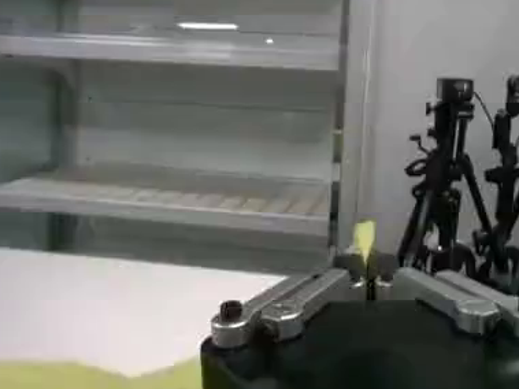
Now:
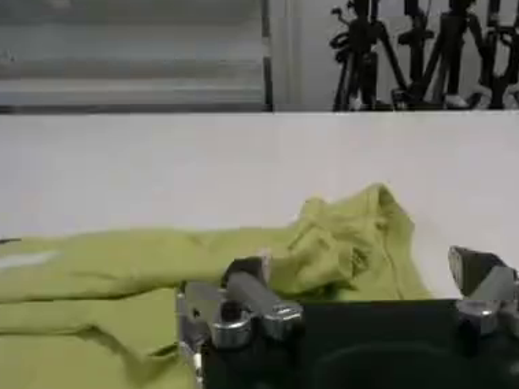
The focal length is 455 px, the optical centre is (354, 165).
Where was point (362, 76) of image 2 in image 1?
[440, 213]
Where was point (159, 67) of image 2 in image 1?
[224, 182]
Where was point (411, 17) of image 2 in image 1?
[500, 151]
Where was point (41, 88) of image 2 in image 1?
[102, 198]
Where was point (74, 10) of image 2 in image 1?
[154, 118]
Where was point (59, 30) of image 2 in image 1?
[137, 137]
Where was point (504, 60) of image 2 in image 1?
out of view
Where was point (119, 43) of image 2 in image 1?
[191, 152]
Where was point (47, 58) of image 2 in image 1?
[121, 162]
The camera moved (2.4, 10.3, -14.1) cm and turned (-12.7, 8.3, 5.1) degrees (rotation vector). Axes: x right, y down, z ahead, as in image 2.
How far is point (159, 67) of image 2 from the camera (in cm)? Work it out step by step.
In image 1: (224, 182)
Lens distortion: small
With the camera's turn undone = (224, 182) rotated by (12.7, -8.3, -5.1) degrees = (144, 94)
Disparity in y = 94 - 67 = 27 px
Pixels from centre = 94 - 165 = -71 px
Depth = (focal length * move down - pixels from centre * move ahead) / disparity = (455 * 10.3 - (-71) * (-14.1)) / 27 = (4686.5 - 1001.1) / 27 = 3685.4 / 27 = 136.5 cm
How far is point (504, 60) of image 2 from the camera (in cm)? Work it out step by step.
In image 1: out of view, so can't triangulate
Depth by eye ~ 152.1 cm
